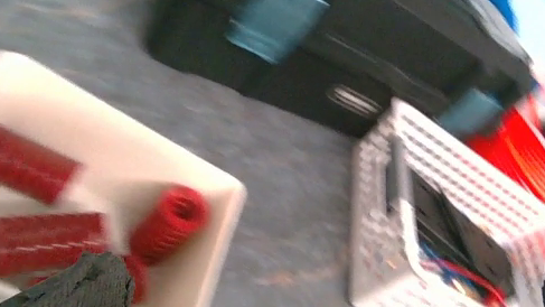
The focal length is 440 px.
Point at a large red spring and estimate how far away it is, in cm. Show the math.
Location: (8, 158)
Endpoints: (10, 187), (31, 141)
Size in pixels = sqrt((31 - 10)^2 + (187 - 141)^2) = 51 px
Actual size ≈ 2.7 cm
Depth = focal length * actual size / size in pixels = 440 * 2.7 / 51 = 23.3 cm
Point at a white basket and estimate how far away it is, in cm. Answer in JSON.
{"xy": [405, 296], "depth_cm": 34.9}
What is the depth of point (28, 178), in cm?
23.7
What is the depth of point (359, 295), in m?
0.36
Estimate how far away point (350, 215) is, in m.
0.43
